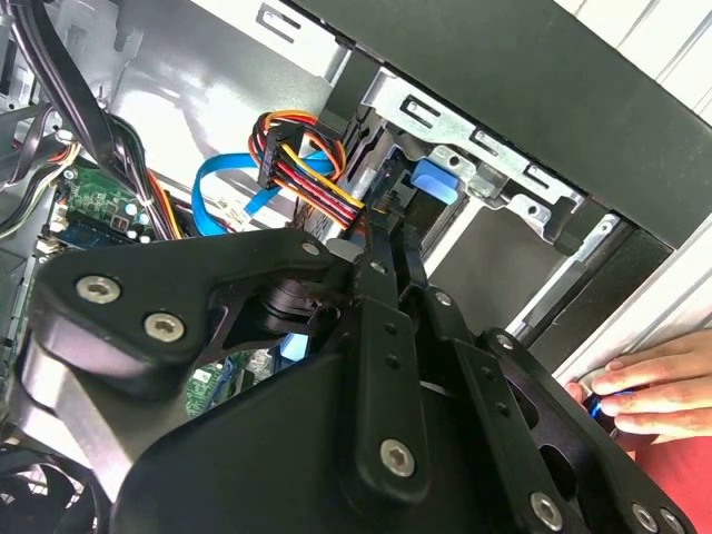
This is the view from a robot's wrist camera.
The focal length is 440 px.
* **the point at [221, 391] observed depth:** 358 millimetres
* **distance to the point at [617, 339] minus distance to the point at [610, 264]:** 247 millimetres
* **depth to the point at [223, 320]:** 98 millimetres
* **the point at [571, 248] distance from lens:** 156 millimetres
